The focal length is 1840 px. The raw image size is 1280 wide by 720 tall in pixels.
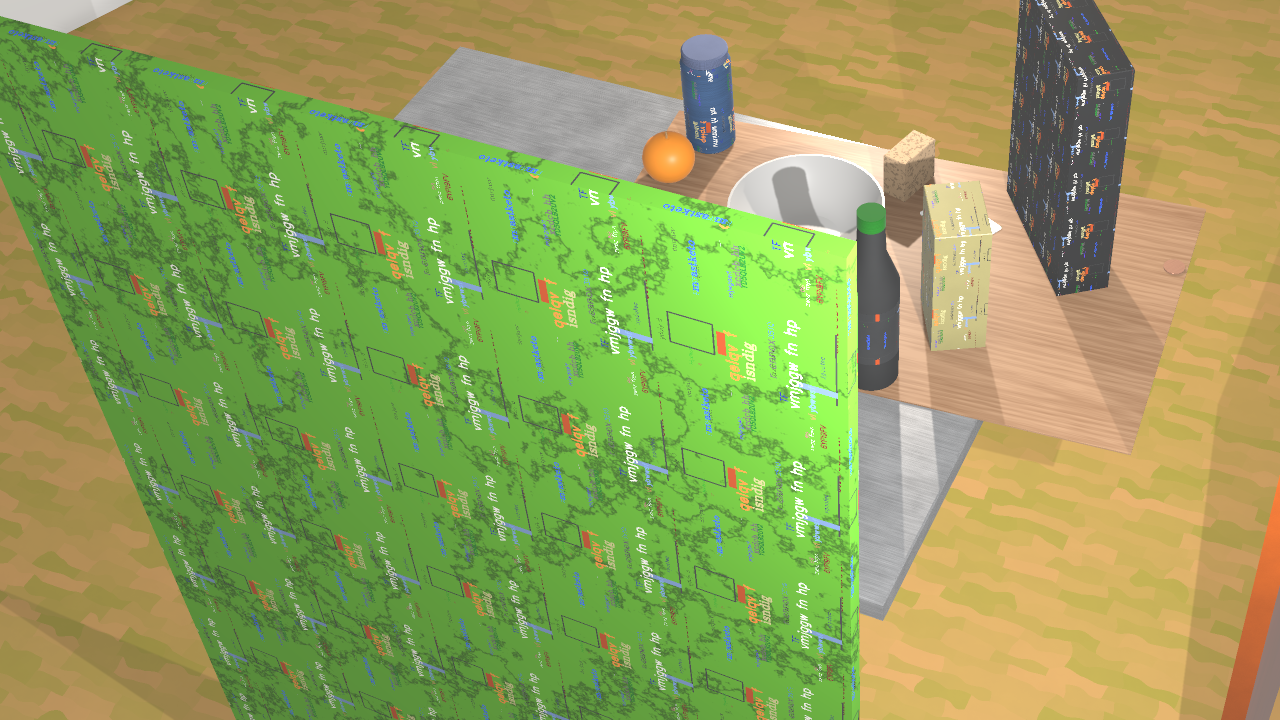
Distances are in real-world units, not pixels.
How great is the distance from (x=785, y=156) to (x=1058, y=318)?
386mm

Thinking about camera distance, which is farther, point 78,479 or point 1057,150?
point 78,479

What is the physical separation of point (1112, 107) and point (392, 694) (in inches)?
42.39

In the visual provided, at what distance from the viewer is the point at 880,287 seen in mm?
1903

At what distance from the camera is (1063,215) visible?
2.00 m

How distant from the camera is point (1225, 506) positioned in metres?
2.80

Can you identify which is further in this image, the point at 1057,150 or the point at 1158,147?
the point at 1158,147

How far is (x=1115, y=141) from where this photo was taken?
6.342 ft

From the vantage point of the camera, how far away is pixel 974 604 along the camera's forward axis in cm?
271.3

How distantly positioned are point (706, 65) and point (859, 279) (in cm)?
43.8

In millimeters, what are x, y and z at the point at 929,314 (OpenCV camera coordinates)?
(318, -50, 2024)

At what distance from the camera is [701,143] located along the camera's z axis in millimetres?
2298

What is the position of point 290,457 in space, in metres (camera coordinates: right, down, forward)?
(-0.368, 0.103, 1.940)

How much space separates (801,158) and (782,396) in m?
0.78

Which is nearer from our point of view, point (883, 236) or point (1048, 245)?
point (883, 236)

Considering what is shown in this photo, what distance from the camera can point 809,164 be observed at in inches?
87.18

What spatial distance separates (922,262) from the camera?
2052 mm

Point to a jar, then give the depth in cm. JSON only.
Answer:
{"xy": [707, 93], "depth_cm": 224.0}

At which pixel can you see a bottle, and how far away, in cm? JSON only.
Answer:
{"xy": [876, 301], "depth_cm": 191.0}
